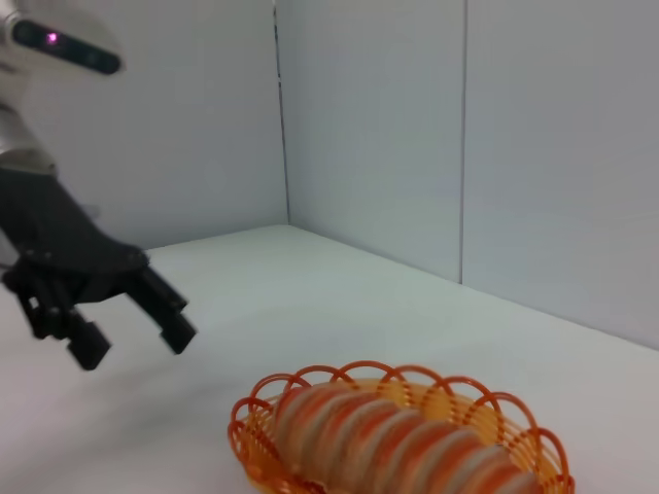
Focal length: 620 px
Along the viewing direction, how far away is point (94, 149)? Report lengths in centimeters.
Approx. 89.4 cm.

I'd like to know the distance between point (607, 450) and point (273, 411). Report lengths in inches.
Approx. 8.5 in.

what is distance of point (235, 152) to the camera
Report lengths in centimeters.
Approx. 100.1 cm.

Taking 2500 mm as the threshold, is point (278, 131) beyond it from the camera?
No.

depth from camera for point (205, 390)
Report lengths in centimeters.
Approx. 50.8 cm.

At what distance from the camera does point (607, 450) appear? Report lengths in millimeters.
Approx. 405 mm.

